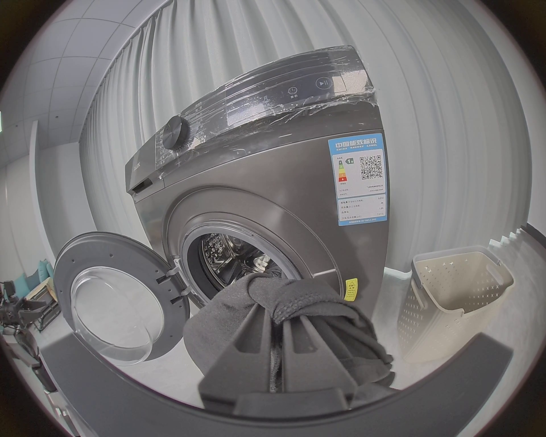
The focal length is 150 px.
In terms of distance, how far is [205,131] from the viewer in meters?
0.193

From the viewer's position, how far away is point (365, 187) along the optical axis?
165mm

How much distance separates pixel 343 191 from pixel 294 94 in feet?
0.442

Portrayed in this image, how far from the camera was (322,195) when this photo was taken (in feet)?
0.610

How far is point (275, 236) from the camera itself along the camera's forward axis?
0.791ft

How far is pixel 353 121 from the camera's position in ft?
0.467

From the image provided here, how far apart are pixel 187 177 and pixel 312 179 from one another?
0.216 m

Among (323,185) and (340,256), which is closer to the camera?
(323,185)

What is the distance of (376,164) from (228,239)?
665 millimetres

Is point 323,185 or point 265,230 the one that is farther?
point 265,230

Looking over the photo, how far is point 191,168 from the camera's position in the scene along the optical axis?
0.229 metres

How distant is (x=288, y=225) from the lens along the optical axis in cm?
22.2

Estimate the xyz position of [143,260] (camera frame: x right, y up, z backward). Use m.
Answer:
(-0.341, -0.110, -0.302)

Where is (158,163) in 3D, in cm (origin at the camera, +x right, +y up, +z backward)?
(-23.4, 11.2, -24.3)

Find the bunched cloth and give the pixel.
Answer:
(296,302)

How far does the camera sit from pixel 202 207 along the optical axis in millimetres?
267

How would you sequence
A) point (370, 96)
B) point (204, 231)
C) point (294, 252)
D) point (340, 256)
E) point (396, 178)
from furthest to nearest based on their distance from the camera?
1. point (396, 178)
2. point (204, 231)
3. point (294, 252)
4. point (340, 256)
5. point (370, 96)

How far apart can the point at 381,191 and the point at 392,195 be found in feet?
2.287
